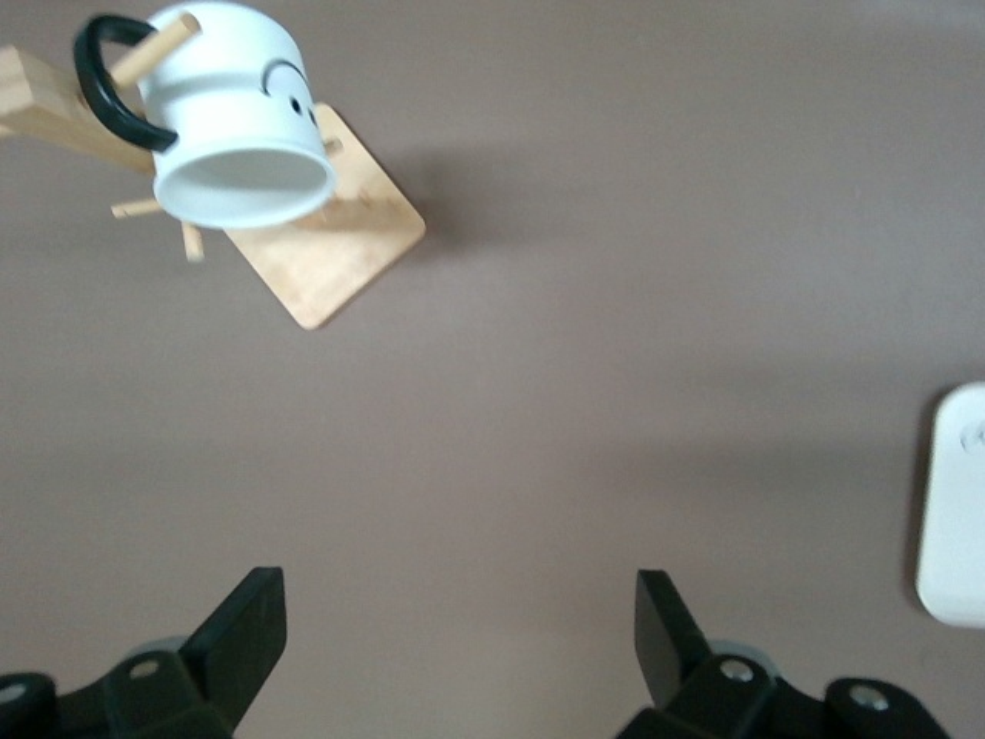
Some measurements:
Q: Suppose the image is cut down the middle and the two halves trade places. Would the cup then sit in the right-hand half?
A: yes
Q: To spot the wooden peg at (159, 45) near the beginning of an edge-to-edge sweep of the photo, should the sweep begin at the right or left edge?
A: left
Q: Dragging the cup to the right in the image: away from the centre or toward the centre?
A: toward the centre
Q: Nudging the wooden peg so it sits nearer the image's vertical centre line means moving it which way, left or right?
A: right
